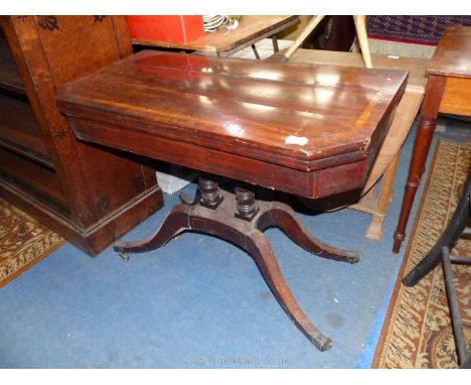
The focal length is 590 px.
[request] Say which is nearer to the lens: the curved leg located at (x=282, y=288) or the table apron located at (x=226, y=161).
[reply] the table apron
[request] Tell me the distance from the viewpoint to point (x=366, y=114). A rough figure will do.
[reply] 1.4 m
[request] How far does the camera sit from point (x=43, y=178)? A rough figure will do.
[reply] 2.3 m
